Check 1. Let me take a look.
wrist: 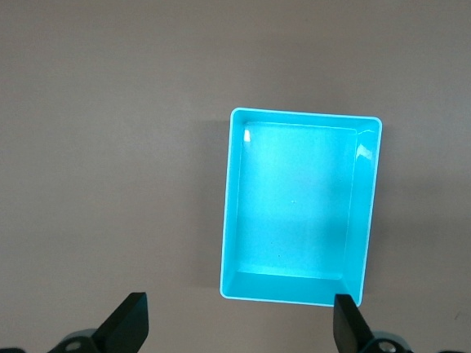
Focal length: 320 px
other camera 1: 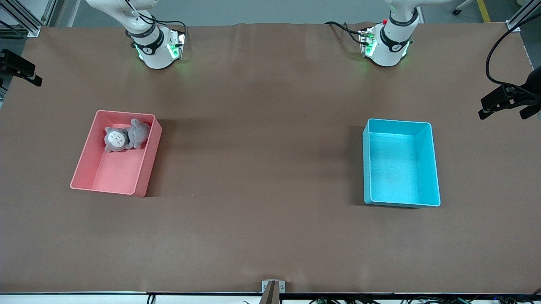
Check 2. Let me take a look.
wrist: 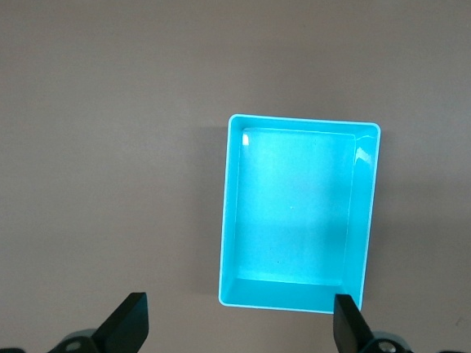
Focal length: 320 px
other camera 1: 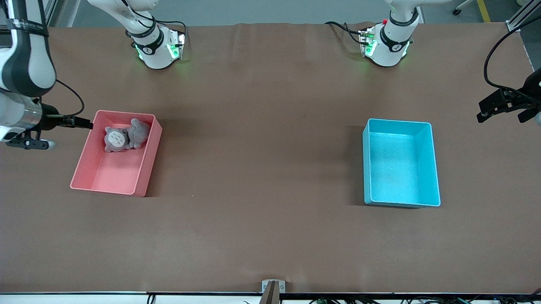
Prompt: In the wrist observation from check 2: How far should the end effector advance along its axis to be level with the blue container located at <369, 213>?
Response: 0.358 meters

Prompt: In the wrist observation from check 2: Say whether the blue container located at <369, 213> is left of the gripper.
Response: No

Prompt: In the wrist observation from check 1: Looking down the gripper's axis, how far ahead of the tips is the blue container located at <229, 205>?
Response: 0.392 meters

